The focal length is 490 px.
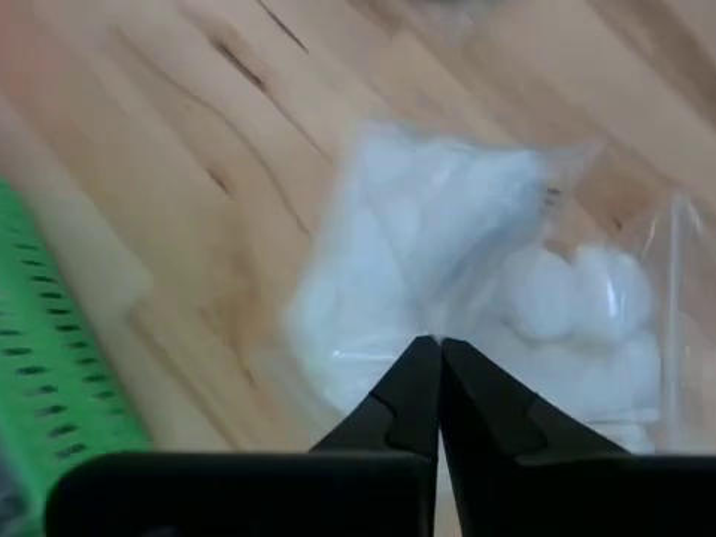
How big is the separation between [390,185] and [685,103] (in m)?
0.10

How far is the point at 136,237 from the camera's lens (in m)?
0.19

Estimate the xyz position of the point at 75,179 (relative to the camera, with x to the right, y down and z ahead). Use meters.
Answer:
(-0.113, -0.036, 0.201)

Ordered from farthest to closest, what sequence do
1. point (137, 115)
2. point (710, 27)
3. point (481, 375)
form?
point (137, 115)
point (710, 27)
point (481, 375)

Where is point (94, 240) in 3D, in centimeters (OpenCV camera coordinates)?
(-10.4, -1.1, 19.9)

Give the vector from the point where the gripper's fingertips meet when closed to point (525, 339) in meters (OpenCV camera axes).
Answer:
(0.037, 0.005, 0.049)

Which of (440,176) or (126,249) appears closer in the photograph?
(440,176)

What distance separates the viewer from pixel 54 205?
204mm

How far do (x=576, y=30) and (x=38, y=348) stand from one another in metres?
0.20

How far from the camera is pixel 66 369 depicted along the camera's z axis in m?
0.17

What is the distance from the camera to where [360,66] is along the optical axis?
0.564 ft

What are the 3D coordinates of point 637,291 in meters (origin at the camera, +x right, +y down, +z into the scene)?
(0.090, 0.007, 0.148)

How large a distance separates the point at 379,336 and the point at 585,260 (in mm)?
73

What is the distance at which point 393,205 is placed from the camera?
6.64 inches

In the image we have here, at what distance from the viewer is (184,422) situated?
0.19 m

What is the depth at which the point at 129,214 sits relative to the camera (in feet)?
0.64

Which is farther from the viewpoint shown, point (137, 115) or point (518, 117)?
point (137, 115)

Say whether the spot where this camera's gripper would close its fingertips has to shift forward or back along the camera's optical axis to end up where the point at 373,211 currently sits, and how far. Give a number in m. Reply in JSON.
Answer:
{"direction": "forward", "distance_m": 0.062}

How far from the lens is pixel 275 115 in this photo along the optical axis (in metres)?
0.18

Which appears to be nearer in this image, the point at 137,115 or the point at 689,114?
the point at 689,114

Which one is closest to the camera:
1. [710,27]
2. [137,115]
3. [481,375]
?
[481,375]

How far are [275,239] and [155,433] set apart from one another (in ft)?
0.29

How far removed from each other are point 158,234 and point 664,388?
187 mm

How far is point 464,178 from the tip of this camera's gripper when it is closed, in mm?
75

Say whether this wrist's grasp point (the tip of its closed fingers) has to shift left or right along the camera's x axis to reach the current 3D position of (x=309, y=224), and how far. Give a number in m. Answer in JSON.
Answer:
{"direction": "left", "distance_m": 0.036}

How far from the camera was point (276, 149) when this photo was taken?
18.0 cm

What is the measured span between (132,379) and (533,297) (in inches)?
6.07
